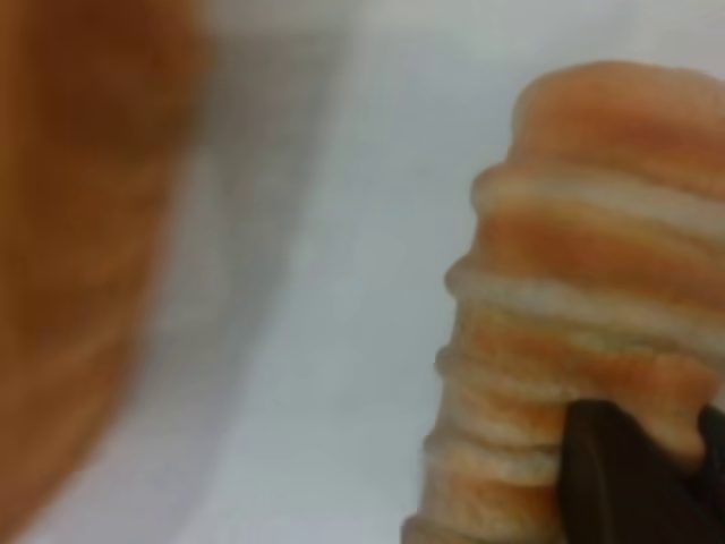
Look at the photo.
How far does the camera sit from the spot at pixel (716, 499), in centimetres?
Roughly 10.6 centimetres.
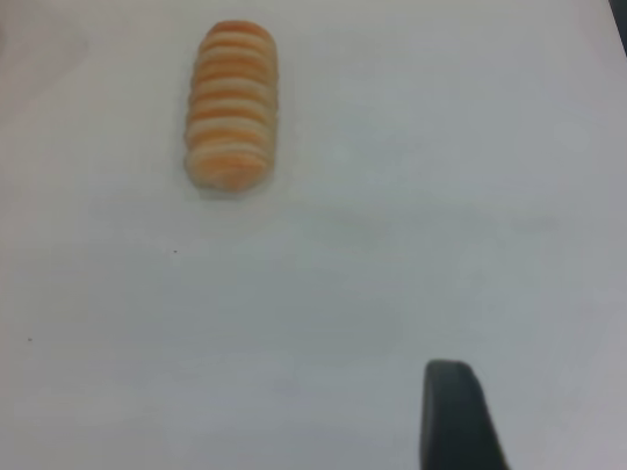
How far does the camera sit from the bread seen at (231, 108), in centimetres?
Roughly 48.1 centimetres.
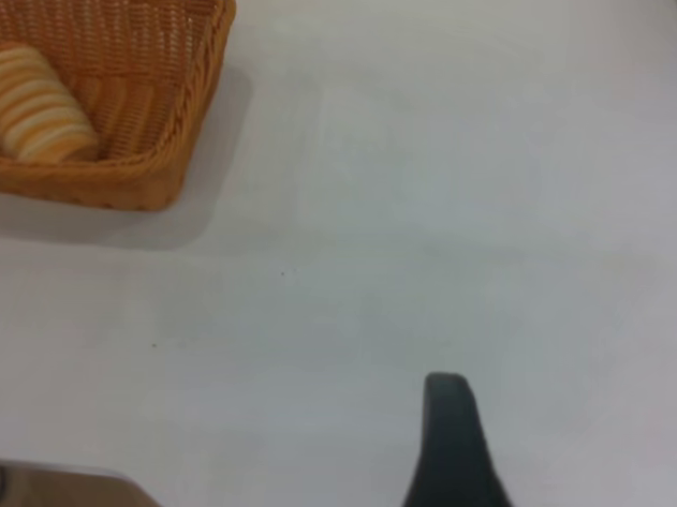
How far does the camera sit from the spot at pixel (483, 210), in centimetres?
Roughly 52.1 centimetres.
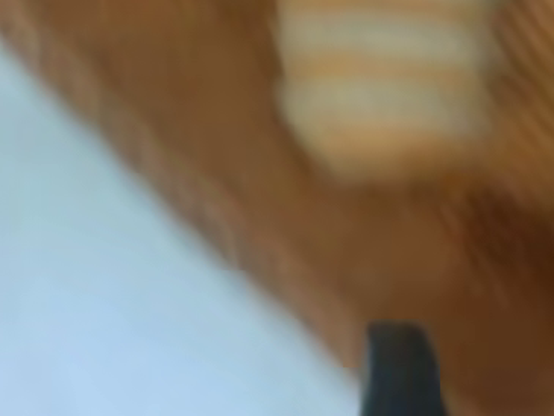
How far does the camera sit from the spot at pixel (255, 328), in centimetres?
Roughly 33.3 centimetres.
